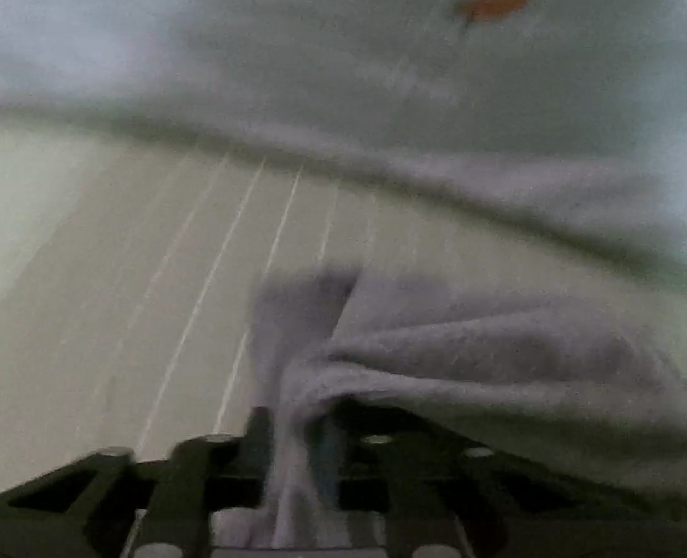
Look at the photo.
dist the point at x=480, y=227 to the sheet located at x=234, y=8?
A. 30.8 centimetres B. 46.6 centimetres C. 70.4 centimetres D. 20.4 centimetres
A
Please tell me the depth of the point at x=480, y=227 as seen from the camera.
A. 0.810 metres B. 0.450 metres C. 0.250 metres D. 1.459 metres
B
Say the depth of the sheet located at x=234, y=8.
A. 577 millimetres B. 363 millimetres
B
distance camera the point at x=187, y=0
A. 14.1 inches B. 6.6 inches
A
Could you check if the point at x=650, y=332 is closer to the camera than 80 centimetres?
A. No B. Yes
B
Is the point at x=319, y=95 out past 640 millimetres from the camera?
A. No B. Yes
A
